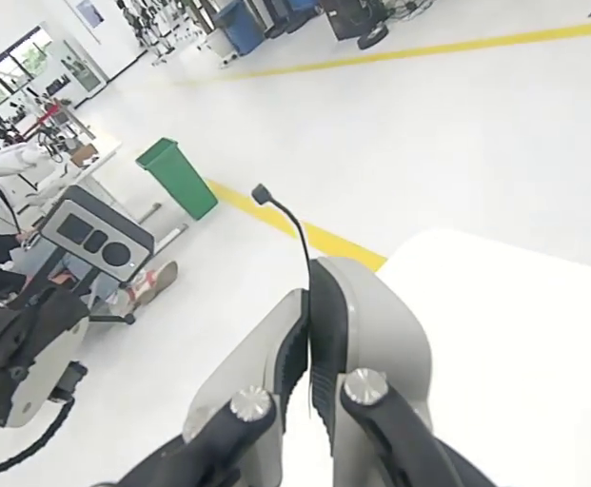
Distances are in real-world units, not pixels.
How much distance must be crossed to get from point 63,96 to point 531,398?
7.09m

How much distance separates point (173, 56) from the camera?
636.9 centimetres

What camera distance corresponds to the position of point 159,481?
2.64 inches

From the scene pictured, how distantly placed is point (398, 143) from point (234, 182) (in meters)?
1.20

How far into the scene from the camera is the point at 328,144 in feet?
8.47

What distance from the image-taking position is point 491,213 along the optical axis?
58.92 inches

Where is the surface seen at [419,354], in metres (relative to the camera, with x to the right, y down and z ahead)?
(0.029, 0.027, 0.097)

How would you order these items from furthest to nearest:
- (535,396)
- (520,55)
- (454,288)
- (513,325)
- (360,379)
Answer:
(520,55) > (454,288) > (513,325) > (535,396) > (360,379)

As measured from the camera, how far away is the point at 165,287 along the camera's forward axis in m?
2.35

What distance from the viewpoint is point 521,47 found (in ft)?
7.24

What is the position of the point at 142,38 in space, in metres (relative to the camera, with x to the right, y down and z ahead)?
(-2.118, -2.795, 6.275)

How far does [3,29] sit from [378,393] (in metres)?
7.49

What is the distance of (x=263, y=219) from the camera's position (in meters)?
2.37

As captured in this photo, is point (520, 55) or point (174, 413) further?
point (520, 55)

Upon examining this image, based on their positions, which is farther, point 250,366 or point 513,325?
point 513,325

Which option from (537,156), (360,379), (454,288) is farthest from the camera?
(537,156)

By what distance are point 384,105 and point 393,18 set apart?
1417 millimetres

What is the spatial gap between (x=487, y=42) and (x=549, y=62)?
0.55 metres

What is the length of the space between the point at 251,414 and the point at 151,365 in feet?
6.68

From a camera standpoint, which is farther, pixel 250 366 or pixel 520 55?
pixel 520 55

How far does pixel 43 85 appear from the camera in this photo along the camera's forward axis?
238.12 inches

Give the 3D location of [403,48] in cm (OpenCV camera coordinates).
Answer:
(75.2, -131.7, 303.5)

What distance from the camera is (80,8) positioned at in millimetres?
6188
